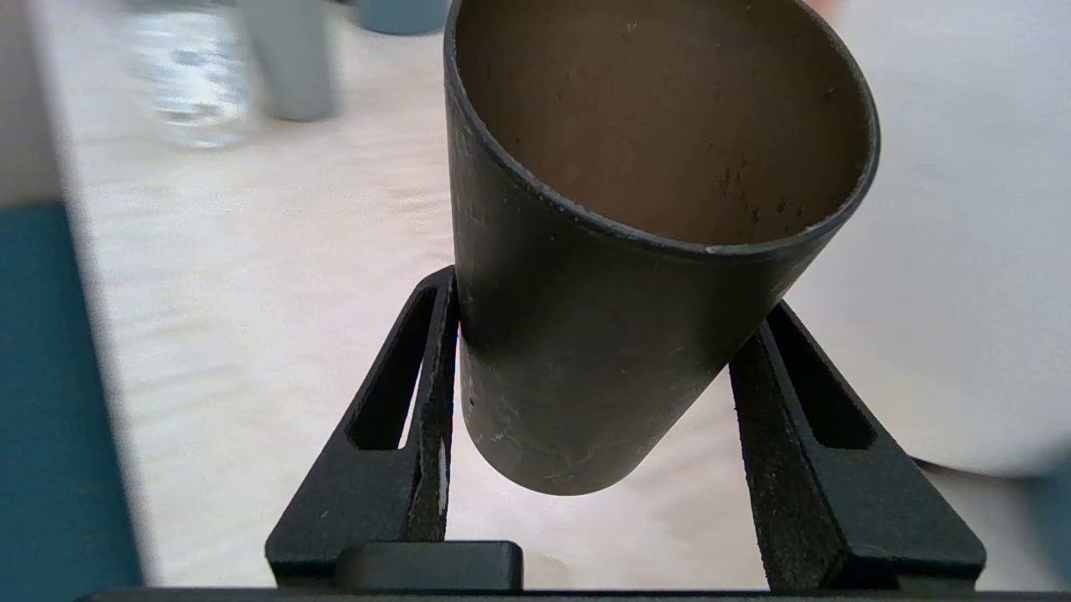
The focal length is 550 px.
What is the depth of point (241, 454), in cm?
26.5
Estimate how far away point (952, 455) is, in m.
0.274
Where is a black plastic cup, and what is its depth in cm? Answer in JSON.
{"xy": [663, 119], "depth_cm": 14.5}
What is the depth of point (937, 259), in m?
0.219
